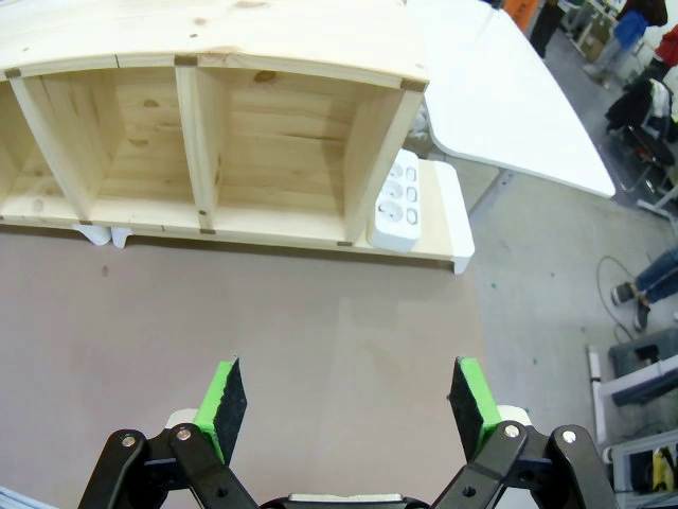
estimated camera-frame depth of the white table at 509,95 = 991 mm.
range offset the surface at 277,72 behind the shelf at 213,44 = 207 mm.
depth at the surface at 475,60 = 1048 mm.
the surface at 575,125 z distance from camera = 1021 mm.
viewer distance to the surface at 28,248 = 485 mm.
